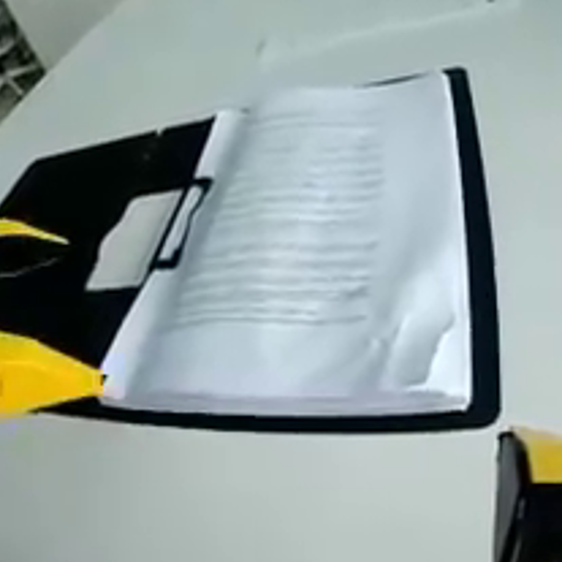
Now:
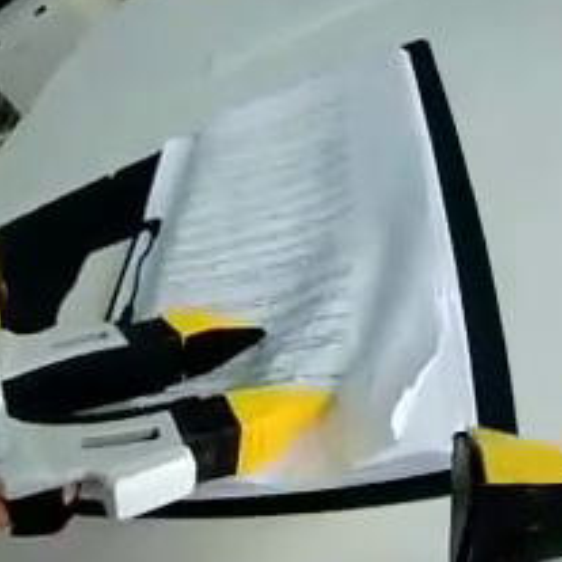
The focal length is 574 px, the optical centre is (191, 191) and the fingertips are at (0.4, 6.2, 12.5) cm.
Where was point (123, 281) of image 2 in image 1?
[173, 226]
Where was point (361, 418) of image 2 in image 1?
[383, 361]
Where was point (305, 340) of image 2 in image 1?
[335, 293]
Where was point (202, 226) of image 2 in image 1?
[247, 189]
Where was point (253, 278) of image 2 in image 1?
[293, 238]
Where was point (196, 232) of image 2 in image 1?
[242, 192]
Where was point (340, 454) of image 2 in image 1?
[361, 389]
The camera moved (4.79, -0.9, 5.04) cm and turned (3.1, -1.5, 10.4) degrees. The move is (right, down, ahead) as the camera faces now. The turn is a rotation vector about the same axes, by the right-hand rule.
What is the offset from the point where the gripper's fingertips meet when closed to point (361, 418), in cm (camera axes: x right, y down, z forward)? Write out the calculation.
Same point in image 1: (383, 361)
Lens distortion: too large to triangulate
Estimated depth ≈ 20.1 cm
Right of the camera ≈ 6.5 cm
Down from the camera ≈ 8.7 cm
Offset = (right, down, depth) - fingertips = (6.5, 8.7, 20.1) - (0.4, 6.2, 12.5) = (6.1, 2.5, 7.6) cm
Between the fingers? no
